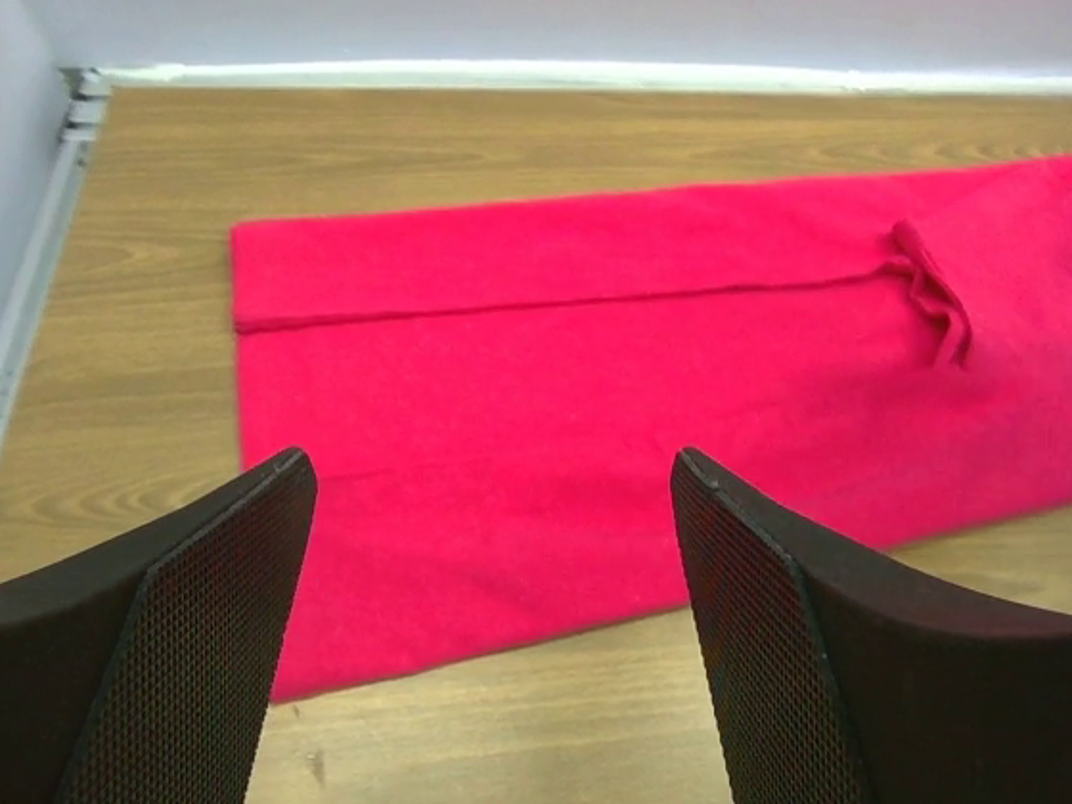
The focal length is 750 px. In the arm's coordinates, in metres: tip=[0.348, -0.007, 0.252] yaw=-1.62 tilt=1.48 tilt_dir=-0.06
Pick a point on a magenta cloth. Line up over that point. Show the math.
Magenta cloth: at (891, 349)
Going straight down, the gripper lands at: (473, 700)
Error right in the picture ≈ 0.246 m
Error up in the picture ≈ 0.197 m
Picture right, in the arm's axes = (cos(yaw), sin(yaw)) = (cos(-1.62), sin(-1.62)) = (-0.049, -0.999)
Picture up, in the arm's axes = (-sin(yaw), cos(yaw)) = (0.999, -0.049)
Move = error right · picture right + error up · picture up = 0.246 · (-0.049, -0.999) + 0.197 · (0.999, -0.049) = (0.185, -0.255) m
Target = tip + move = (0.348, -0.007) + (0.185, -0.255) = (0.533, -0.262) m
Length of the move = √(0.185² + (-0.255)²) = 0.315 m
Lined up before the move (within 0.02 m)? 0.315 ≥ 0.02, so no
